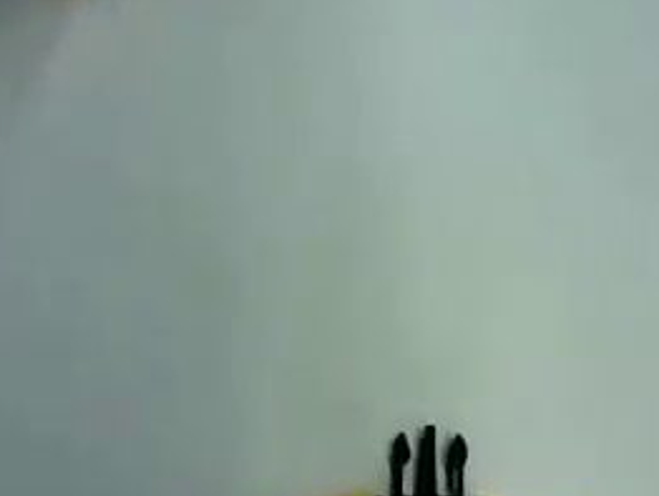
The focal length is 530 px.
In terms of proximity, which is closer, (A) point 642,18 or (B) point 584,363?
(B) point 584,363

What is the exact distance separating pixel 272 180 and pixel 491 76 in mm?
93

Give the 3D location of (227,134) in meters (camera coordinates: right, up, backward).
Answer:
(-0.035, 0.038, -0.175)

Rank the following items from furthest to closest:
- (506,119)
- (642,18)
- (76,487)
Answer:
(642,18)
(506,119)
(76,487)

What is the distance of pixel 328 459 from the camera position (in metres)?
0.132

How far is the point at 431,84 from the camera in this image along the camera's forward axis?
186 millimetres

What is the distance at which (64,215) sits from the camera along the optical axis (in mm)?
162

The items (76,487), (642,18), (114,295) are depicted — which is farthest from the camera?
(642,18)

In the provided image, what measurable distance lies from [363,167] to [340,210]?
1.8cm

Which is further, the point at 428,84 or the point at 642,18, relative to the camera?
the point at 642,18

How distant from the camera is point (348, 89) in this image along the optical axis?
0.603 ft

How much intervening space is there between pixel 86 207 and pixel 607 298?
172mm

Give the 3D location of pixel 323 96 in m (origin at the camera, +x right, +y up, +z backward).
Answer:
(-0.003, 0.053, -0.182)

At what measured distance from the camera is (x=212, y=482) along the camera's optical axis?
0.129 m

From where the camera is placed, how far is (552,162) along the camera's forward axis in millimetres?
172

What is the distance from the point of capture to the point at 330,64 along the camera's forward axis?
18.9cm

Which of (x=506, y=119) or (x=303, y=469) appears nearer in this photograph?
(x=303, y=469)

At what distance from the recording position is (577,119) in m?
0.181

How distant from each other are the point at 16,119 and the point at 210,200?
0.318 ft

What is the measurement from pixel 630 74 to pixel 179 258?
19.4cm

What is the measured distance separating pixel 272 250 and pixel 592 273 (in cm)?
10.1

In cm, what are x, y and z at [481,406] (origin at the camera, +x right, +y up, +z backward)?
(4.1, -4.4, -13.7)

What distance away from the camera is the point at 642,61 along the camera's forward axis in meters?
0.198
